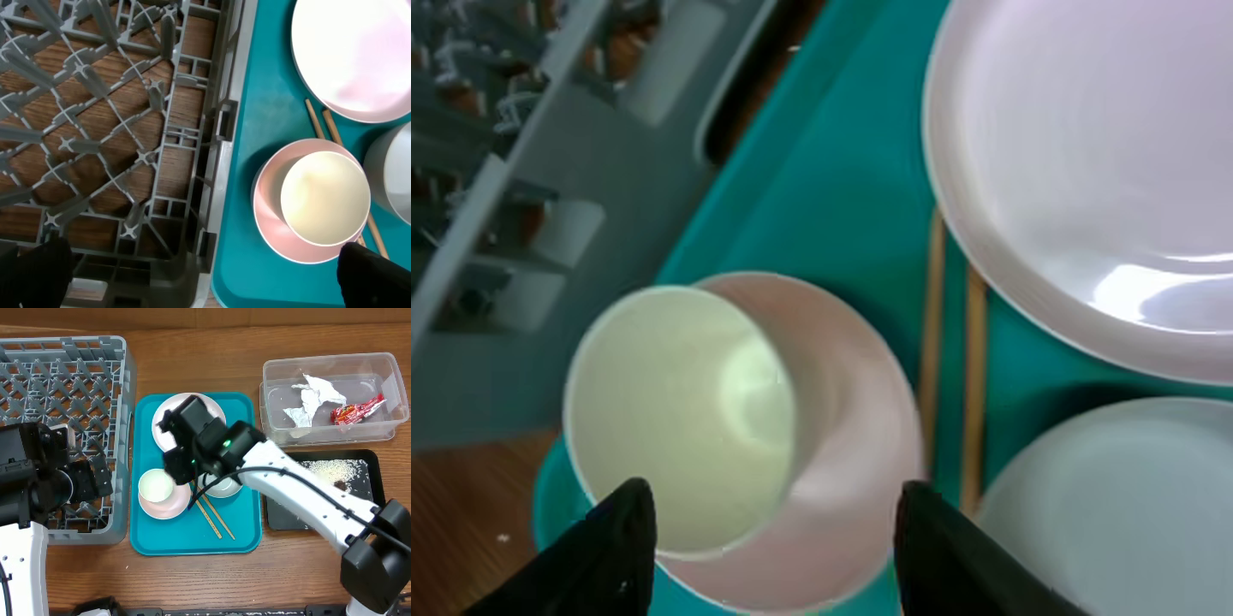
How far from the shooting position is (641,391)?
174mm

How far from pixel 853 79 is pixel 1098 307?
13.2 cm

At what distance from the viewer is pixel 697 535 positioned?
0.507ft

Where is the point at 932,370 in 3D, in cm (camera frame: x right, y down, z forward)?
(4.3, 2.5, 22.5)

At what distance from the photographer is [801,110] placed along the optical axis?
0.789ft

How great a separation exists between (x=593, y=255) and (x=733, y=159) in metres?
0.07

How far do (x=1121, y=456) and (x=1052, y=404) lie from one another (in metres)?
0.03

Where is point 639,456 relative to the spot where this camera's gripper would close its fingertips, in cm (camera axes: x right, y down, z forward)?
(-4.8, 1.2, 7.4)

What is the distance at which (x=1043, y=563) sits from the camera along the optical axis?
208 mm

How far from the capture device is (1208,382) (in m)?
0.19

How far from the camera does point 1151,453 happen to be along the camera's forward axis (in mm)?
201

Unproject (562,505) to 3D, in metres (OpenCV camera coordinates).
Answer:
(-0.125, 0.095, 0.256)

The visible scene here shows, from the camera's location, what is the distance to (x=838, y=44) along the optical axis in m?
0.24

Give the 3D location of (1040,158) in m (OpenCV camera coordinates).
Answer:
(0.081, -0.056, 0.214)

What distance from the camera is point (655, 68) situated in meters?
0.19

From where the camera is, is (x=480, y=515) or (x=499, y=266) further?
(x=480, y=515)

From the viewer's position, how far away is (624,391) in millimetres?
171

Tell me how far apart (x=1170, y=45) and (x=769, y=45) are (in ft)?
0.49

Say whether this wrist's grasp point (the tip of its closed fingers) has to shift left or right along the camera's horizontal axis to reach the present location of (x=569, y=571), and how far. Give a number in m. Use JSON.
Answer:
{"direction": "left", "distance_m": 0.020}

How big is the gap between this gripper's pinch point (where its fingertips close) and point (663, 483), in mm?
84

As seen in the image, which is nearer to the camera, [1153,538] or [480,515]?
[1153,538]

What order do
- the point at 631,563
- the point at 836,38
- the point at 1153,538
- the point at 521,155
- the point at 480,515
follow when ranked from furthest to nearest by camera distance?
the point at 480,515 > the point at 836,38 > the point at 1153,538 > the point at 521,155 > the point at 631,563

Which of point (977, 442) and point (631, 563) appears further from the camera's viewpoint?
point (977, 442)

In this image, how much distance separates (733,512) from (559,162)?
12.5cm

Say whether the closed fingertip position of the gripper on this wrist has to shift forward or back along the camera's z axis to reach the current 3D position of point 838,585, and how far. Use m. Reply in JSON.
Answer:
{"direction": "forward", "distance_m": 0.097}

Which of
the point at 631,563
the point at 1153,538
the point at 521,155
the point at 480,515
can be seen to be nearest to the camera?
the point at 631,563

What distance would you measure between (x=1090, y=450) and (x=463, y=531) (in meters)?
0.30
